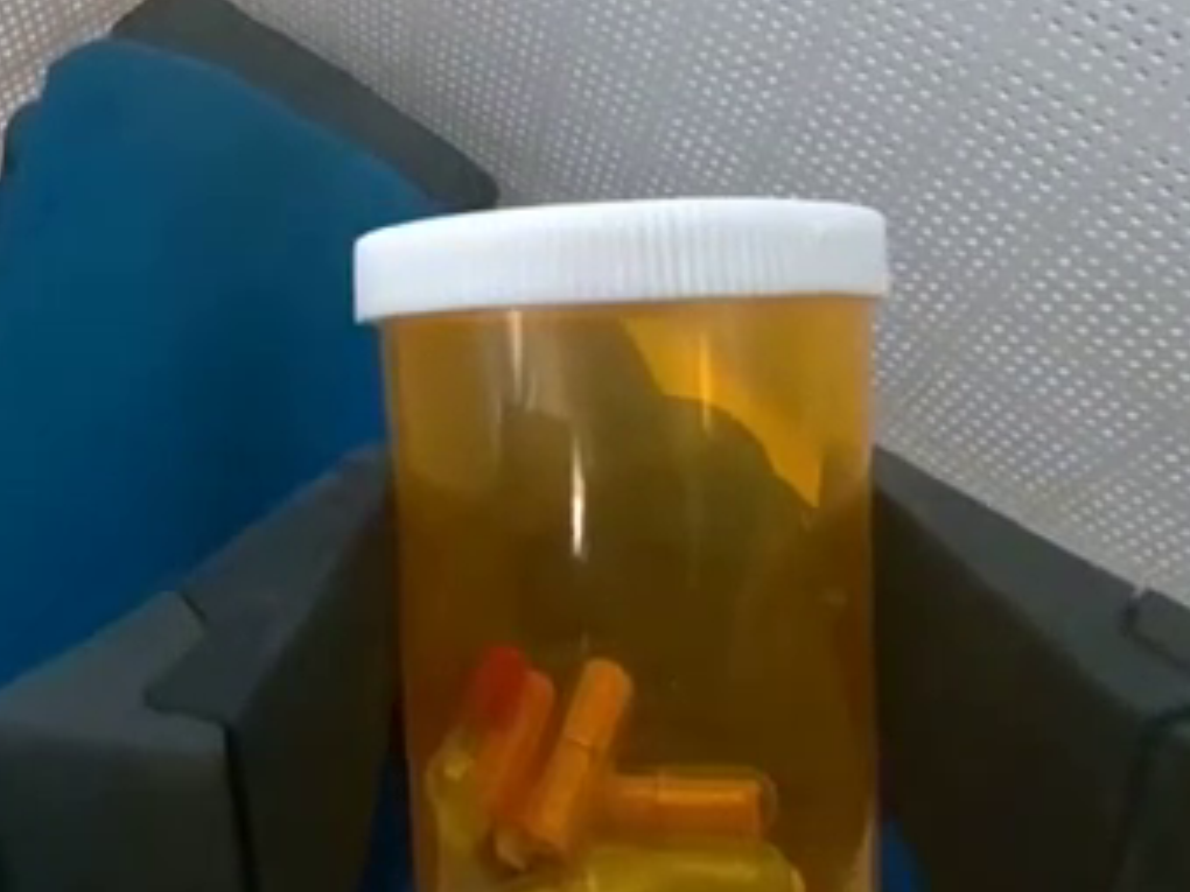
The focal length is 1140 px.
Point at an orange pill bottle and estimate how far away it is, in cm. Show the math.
Pixel: (624, 568)
Edge pixels: (400, 577), (869, 577)
Size in the image = 869 - 400 = 469 px
Actual size ≈ 3.7 cm
Depth = focal length * actual size / size in the image = 1140 * 3.7 / 469 = 9.0 cm
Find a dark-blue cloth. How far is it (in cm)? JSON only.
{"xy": [57, 397], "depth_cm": 14.5}
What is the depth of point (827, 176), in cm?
22.9
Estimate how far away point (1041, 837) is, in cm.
6.8
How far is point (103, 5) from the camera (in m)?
0.284
